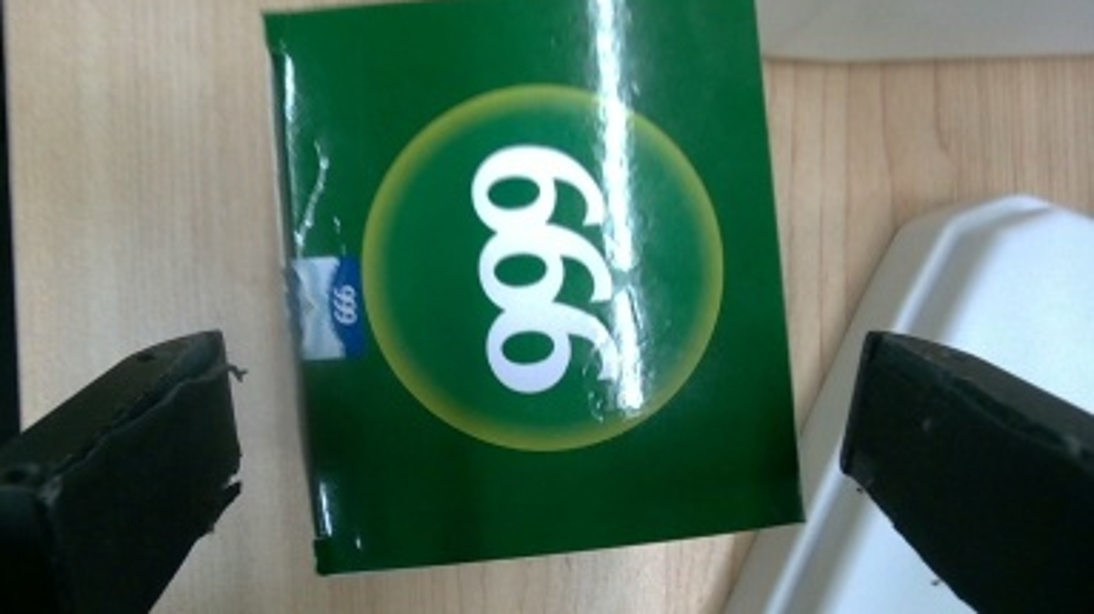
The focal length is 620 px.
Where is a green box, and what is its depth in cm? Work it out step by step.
Pixel: (532, 235)
Endpoints: (288, 295), (778, 250)
Size in the image = √((778 - 288)² + (295 - 250)²) = 492 px
True size ≈ 7.4 cm
Depth = focal length × true size / size in the image = 620 × 7.4 / 492 = 9.3 cm
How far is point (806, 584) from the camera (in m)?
0.150
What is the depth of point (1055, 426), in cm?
6.2
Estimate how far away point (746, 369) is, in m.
0.094
